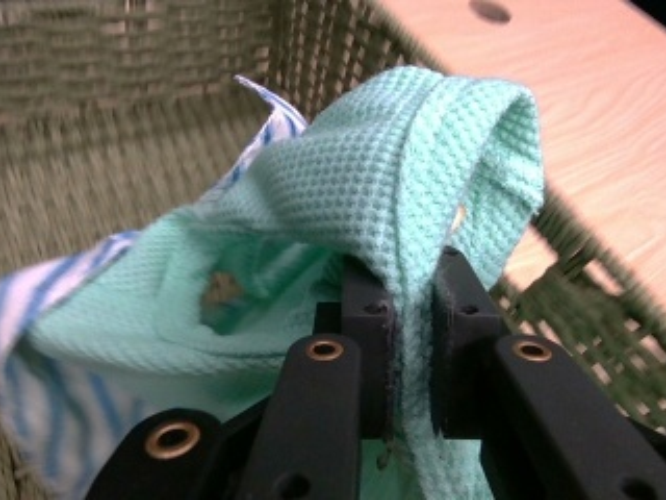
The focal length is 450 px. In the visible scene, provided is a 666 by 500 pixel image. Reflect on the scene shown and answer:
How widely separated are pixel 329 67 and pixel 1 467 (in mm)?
231

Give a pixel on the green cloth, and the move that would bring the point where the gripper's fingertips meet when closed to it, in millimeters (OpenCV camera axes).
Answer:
(377, 198), offset (-8, -16, -24)

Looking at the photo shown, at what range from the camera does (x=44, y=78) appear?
0.837ft

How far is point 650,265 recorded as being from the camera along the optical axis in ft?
1.018

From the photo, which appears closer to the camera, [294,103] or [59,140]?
[59,140]

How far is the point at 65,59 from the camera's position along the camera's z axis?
25.2 centimetres

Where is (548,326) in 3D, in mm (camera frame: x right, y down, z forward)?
(84, 30, 171)

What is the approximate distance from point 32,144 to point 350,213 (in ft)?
0.814

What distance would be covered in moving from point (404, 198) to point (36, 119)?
0.269m

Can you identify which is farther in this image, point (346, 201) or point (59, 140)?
point (59, 140)

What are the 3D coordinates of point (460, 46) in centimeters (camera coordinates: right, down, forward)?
(12.3, -19.4, 42.2)

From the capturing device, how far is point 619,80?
1.490 feet

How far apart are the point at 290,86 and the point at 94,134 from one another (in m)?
0.123

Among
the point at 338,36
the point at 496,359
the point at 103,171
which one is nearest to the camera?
the point at 496,359

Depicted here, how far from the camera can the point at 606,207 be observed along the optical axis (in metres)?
0.336

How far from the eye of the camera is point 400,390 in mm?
89

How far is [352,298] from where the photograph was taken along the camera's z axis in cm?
8.3

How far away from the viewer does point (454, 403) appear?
0.079 metres
